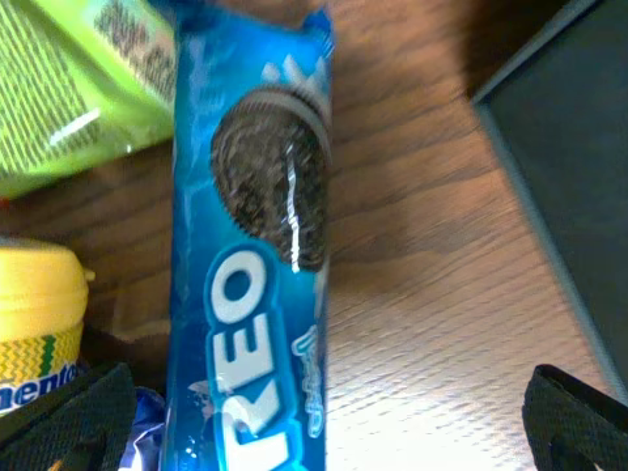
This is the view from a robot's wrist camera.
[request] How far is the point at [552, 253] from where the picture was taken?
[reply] 5.7 in
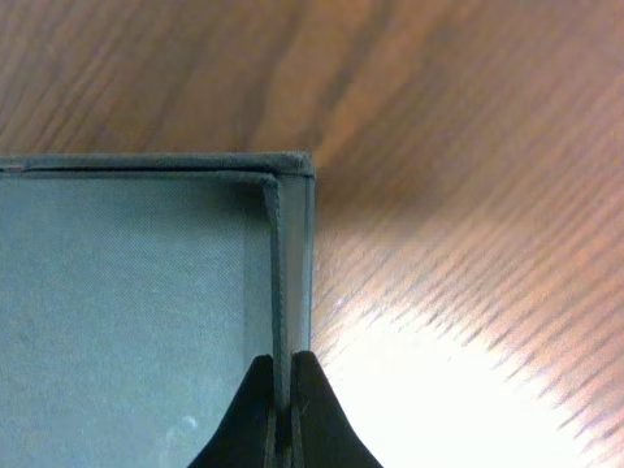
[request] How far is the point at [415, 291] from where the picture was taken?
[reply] 5.6 in
